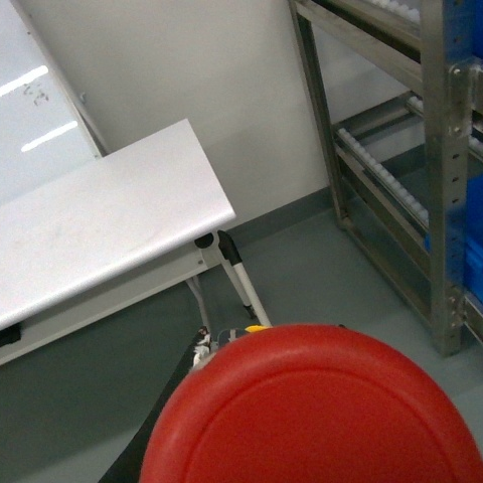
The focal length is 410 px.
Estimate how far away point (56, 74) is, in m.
0.965
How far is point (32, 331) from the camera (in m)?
0.887
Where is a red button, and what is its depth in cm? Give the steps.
Position in the image: (311, 408)
Edge pixels: (166, 403), (452, 403)
Apparent size = 452 − 166 = 286 px
Actual size ≈ 4.5 cm
Distance = focal length × actual size / apparent size = 410 × 4.5 / 286 = 6.5 cm
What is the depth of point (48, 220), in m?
0.875
